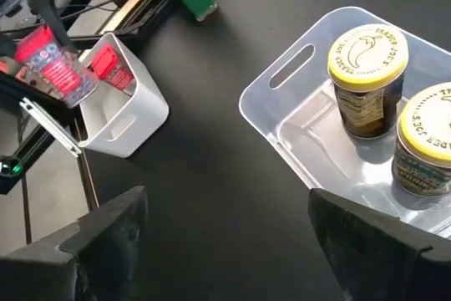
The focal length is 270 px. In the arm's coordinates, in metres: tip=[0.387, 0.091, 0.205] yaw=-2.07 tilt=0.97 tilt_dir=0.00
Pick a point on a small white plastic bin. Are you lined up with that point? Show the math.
Small white plastic bin: pixel (342, 164)
Spot straight below the gripper: (334, 247)
Error right in the image ≈ 0.024 m
Error up in the image ≈ 0.080 m
Image right, in the arm's axes = (cos(yaw), sin(yaw)) = (cos(-2.07), sin(-2.07)) = (-0.479, -0.878)
Image up, in the arm's axes = (-sin(yaw), cos(yaw)) = (0.878, -0.479)
Move = error right × image right + error up × image up = 0.024 × (-0.479, -0.878) + 0.080 × (0.878, -0.479) = (0.059, -0.059) m
Goal = tip + move = (0.387, 0.091) + (0.059, -0.059) = (0.446, 0.032) m
Distance to move = √(0.059² + (-0.059)²) = 0.083 m
Lined up (within 0.02 m)? 0.083 ≥ 0.02, so no
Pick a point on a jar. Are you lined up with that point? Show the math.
Jar: pixel (368, 54)
Spot straight below the gripper: (334, 247)
Error right in the image ≈ 0.067 m
Error up in the image ≈ 0.112 m
Image right, in the arm's axes = (cos(yaw), sin(yaw)) = (cos(-2.07), sin(-2.07)) = (-0.479, -0.878)
Image up, in the arm's axes = (-sin(yaw), cos(yaw)) = (0.878, -0.479)
Move = error right × image right + error up × image up = 0.067 × (-0.479, -0.878) + 0.112 × (0.878, -0.479) = (0.066, -0.112) m
Goal = tip + move = (0.387, 0.091) + (0.066, -0.112) = (0.453, -0.021) m
Distance to move = √(0.066² + (-0.112)²) = 0.130 m
Lined up (within 0.02 m)? 0.130 ≥ 0.02, so no
